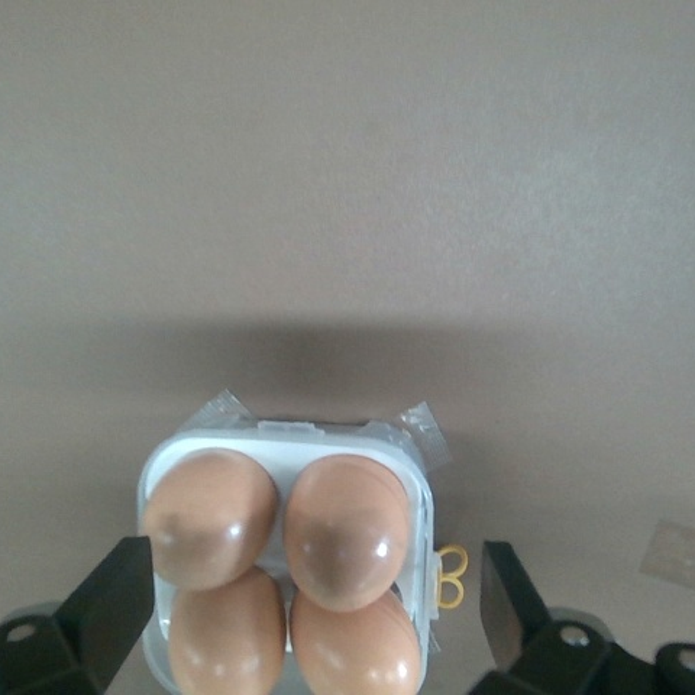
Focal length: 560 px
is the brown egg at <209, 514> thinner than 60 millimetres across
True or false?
True.
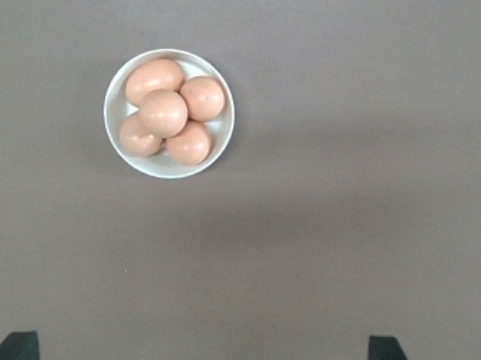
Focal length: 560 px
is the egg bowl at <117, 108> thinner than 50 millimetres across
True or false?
False.
